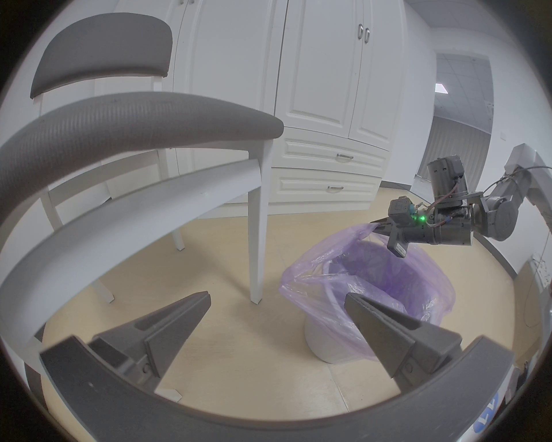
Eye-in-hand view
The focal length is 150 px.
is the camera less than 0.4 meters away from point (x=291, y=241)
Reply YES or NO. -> NO
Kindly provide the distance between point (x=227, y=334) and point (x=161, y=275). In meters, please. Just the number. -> 0.310
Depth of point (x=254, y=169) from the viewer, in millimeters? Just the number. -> 186
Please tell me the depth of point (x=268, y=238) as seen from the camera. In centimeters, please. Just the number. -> 65.5
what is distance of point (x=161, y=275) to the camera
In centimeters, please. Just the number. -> 41.9
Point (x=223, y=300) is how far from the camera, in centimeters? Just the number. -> 39.0
